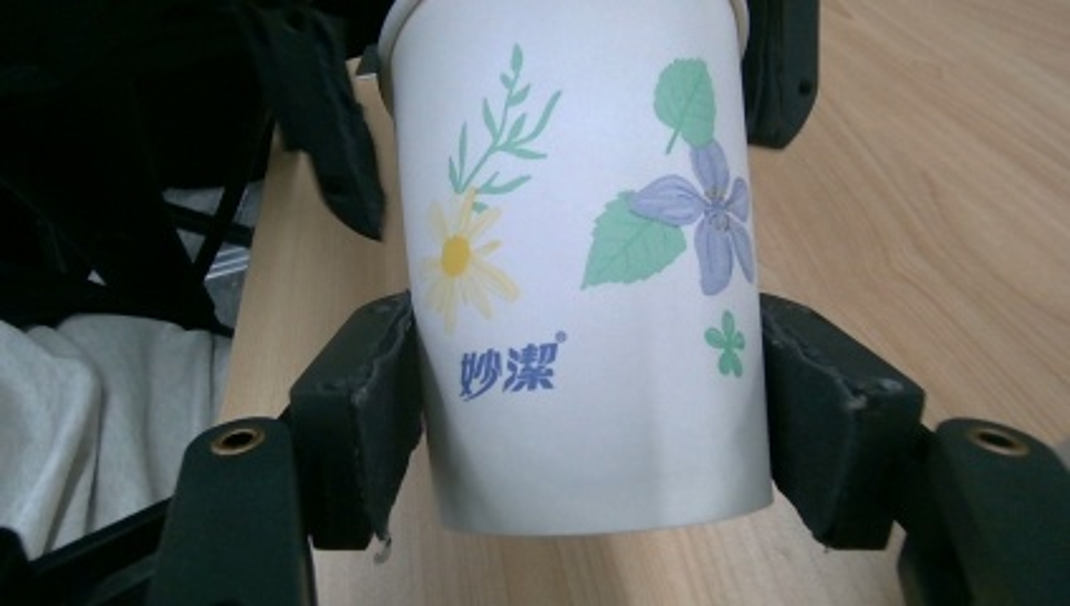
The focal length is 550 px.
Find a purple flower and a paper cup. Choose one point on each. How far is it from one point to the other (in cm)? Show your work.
Purple flower: pixel (670, 203), depth ≈ 7.6 cm
Paper cup: pixel (566, 102), depth ≈ 7.6 cm
Offset across the image ≈ 2.0 cm
Depth offset = 7.6 − 7.6 = 0.0 cm
Straight-line distance = √(offset across the image² + depth offset²) = √(2.0² + 0.0²) = 2.0 cm
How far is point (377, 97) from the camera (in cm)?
39.3
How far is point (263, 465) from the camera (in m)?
0.06
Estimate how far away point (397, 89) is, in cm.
9.3
